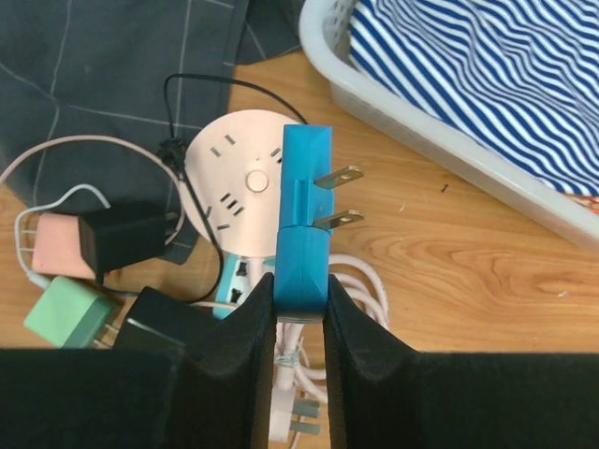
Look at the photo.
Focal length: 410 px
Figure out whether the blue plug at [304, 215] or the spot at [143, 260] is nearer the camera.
blue plug at [304, 215]
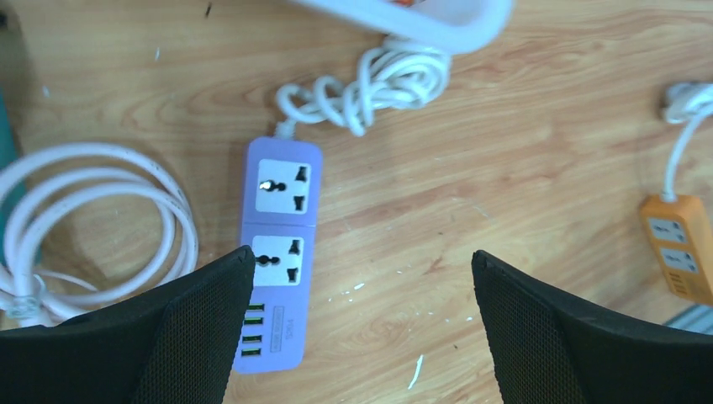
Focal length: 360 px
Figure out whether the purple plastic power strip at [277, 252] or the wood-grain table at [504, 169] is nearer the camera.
purple plastic power strip
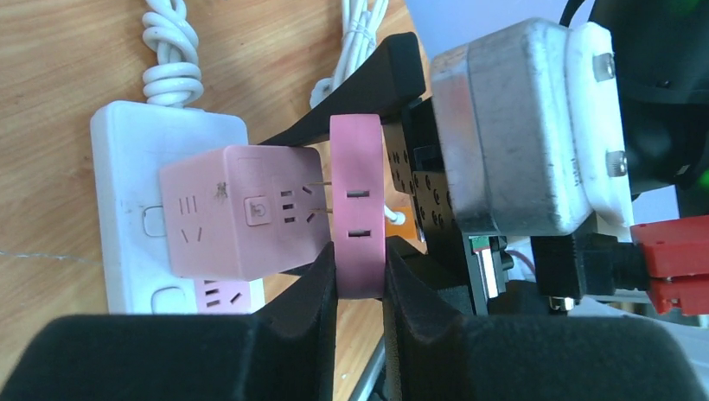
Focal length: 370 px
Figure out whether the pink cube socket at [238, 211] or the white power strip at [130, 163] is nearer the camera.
pink cube socket
